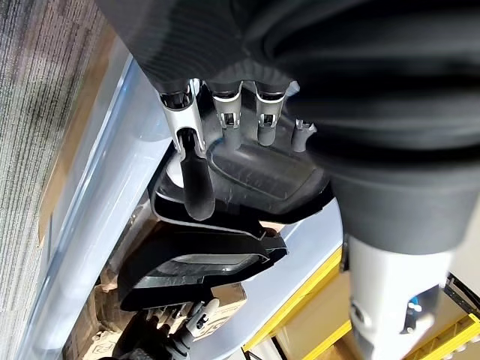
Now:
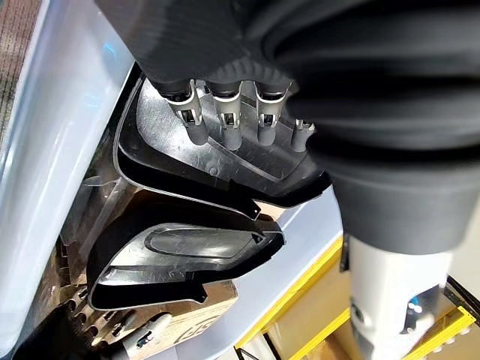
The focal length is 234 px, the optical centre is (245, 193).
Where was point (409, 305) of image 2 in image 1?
on the gripper
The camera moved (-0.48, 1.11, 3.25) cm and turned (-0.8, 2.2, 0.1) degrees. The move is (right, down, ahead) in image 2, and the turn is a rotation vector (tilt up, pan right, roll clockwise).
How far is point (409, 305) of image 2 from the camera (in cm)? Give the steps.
Same point in image 1: it moves with the camera, so can't triangulate
Depth by eye ≈ 7.0 cm
